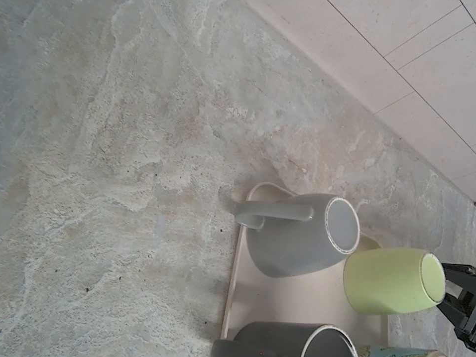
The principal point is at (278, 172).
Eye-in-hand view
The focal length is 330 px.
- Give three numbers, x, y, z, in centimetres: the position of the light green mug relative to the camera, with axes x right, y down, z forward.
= (15.9, 9.8, 40.4)
